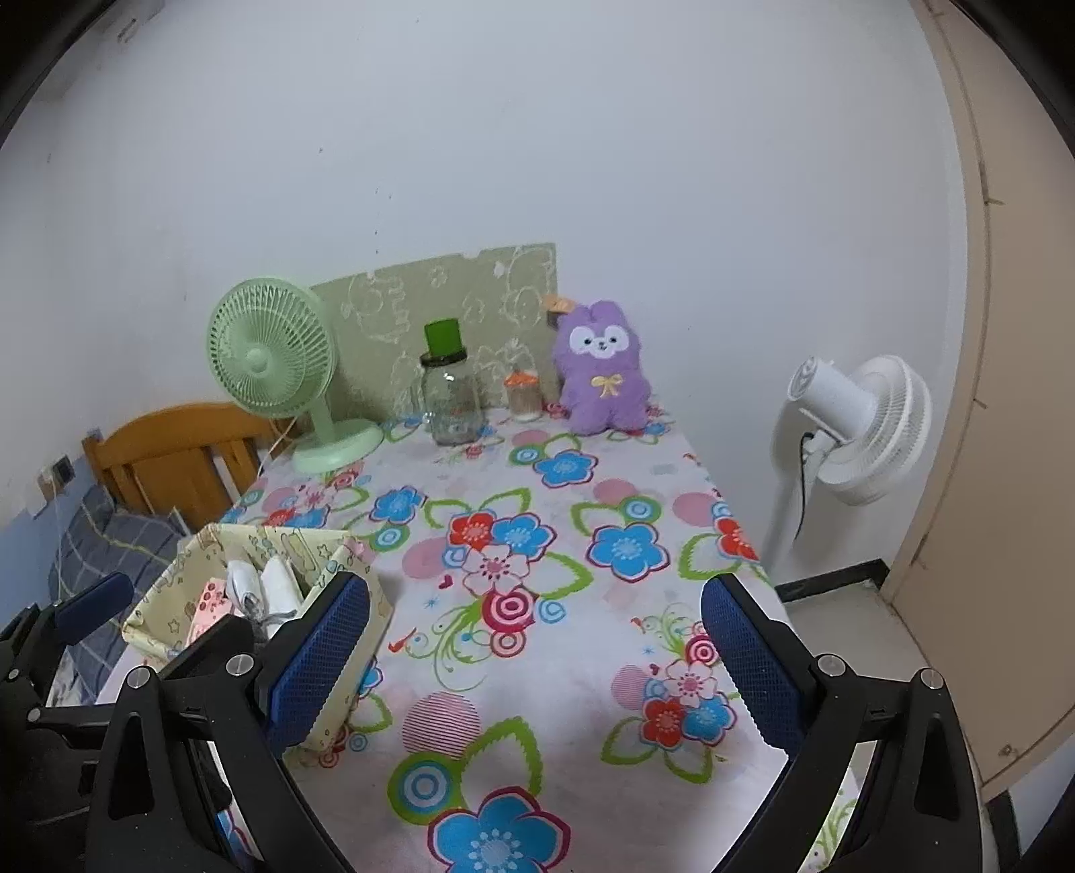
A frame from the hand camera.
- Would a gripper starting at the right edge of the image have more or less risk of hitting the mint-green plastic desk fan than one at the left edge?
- less
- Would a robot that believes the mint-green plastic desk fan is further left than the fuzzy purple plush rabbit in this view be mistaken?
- no
